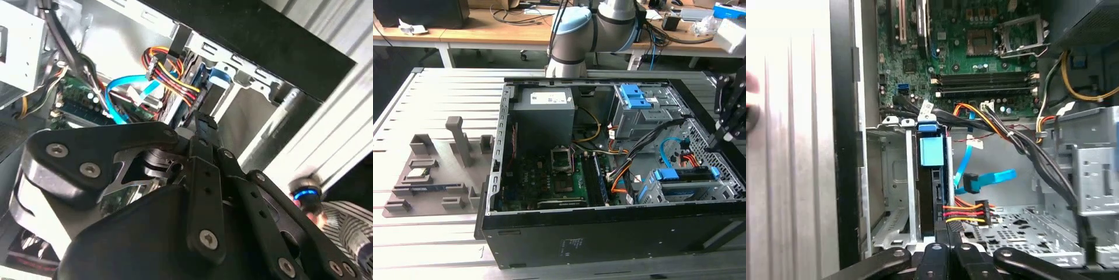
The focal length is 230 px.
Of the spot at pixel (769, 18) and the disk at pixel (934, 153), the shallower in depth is the disk at pixel (934, 153).
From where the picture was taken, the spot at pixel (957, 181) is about 292 millimeters away.
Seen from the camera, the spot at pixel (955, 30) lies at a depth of 358 millimeters.
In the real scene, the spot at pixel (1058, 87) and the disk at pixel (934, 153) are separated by 260 millimeters, point to point.
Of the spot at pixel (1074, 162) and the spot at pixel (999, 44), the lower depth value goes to the spot at pixel (1074, 162).
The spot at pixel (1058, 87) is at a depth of 356 millimeters.
